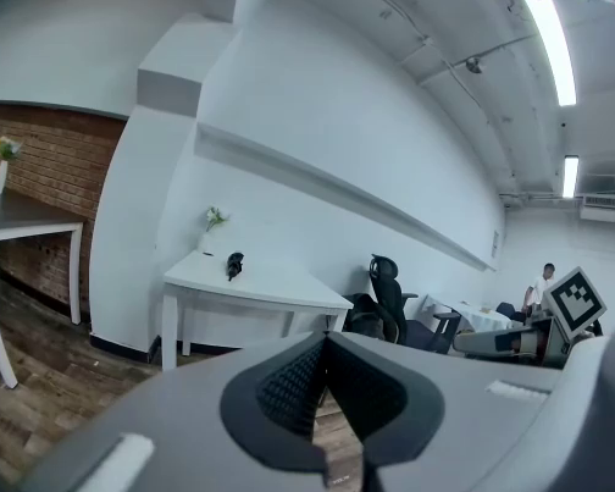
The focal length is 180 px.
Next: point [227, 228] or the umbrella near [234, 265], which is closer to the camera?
umbrella near [234, 265]
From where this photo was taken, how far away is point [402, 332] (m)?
1.142
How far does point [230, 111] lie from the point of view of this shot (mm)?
907
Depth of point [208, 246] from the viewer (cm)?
105.9
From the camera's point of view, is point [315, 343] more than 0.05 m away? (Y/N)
Y
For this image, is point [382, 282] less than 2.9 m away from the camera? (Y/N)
Y
